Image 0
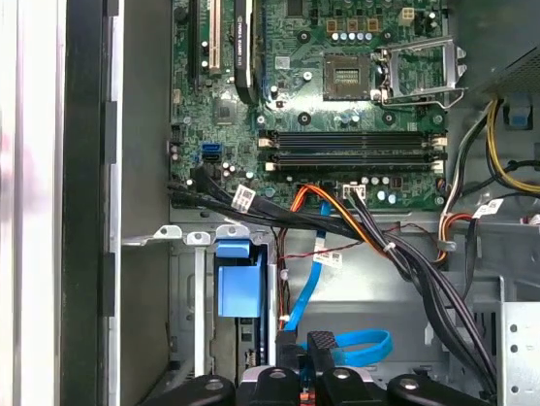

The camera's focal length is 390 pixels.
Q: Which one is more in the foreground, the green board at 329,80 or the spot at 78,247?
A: The spot at 78,247.
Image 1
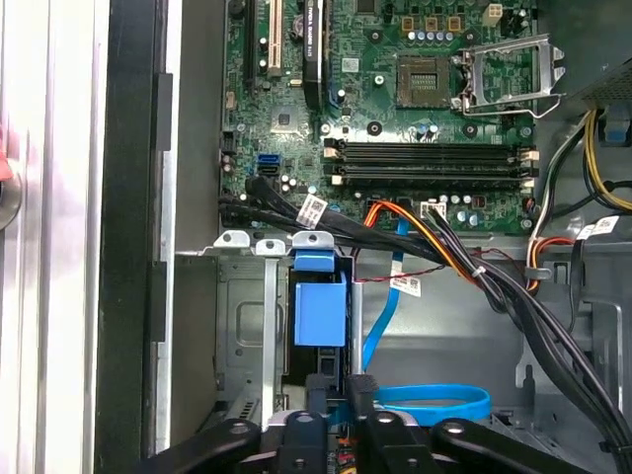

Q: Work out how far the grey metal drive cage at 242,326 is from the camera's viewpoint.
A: 13 inches.
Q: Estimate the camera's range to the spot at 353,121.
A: 12 inches.
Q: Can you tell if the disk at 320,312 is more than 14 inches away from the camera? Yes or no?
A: No.
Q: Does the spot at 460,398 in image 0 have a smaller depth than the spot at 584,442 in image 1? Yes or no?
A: Yes.
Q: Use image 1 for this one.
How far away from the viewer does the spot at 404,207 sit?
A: 11 inches.
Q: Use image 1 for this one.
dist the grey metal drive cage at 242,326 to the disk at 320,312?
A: 7 inches.
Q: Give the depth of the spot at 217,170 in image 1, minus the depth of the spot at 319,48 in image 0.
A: -2 inches.
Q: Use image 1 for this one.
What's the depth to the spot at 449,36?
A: 12 inches.
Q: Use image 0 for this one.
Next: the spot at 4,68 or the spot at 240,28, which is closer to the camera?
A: The spot at 240,28.
